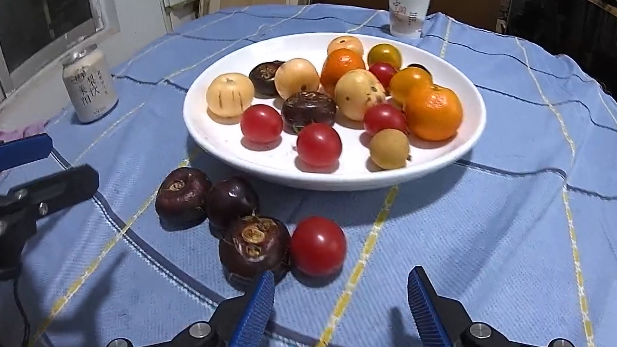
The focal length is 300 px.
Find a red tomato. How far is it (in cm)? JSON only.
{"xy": [317, 249], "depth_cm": 14.1}
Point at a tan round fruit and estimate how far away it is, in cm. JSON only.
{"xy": [232, 92], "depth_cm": 21.2}
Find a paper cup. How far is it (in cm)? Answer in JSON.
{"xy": [408, 6], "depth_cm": 38.5}
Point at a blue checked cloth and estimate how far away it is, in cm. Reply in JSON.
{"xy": [558, 231], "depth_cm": 17.6}
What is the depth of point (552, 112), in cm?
28.1
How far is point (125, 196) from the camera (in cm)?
18.8
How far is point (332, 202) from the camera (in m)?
0.191
